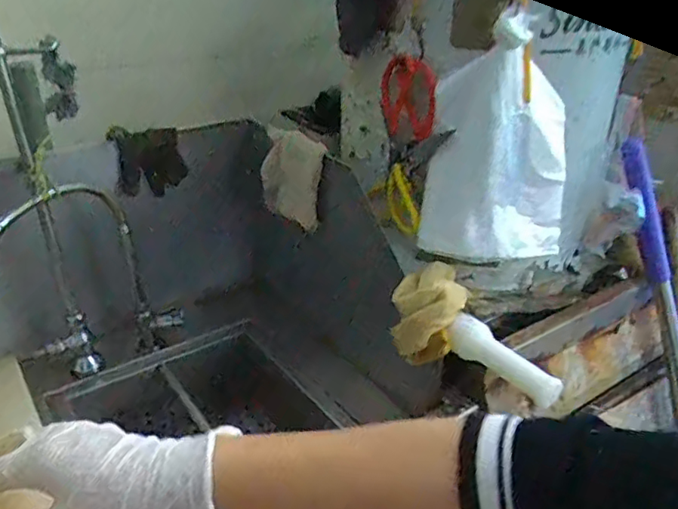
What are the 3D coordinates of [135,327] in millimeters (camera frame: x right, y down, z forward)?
(-345, 123, 987)

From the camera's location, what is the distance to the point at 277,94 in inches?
45.47

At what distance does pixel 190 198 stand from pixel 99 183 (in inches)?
5.99

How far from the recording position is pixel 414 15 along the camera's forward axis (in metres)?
0.723

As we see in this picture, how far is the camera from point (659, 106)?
75.9 cm

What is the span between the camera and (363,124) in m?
0.860

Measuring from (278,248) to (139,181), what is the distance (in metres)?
0.264

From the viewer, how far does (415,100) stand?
29.40 inches

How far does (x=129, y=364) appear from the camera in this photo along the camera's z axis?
0.951 m

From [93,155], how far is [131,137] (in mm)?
70

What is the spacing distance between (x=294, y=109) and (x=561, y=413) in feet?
2.360

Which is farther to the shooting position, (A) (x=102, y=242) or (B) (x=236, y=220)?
(B) (x=236, y=220)

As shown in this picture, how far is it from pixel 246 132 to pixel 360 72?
0.259 metres

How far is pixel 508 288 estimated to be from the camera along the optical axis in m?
0.859

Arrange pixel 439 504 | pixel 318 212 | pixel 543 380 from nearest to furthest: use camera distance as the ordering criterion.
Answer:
pixel 439 504 < pixel 543 380 < pixel 318 212

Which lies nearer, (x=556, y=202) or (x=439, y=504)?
(x=439, y=504)

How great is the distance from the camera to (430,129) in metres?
0.733

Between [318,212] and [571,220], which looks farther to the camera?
[318,212]

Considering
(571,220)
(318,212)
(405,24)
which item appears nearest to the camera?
(405,24)

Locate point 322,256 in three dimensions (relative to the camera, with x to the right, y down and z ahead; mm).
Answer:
(-27, 3, 963)

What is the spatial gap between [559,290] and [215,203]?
0.602 m

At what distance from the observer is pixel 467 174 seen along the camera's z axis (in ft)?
2.346

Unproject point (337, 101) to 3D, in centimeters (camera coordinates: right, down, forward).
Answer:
(-0.3, -26.7, 101.6)
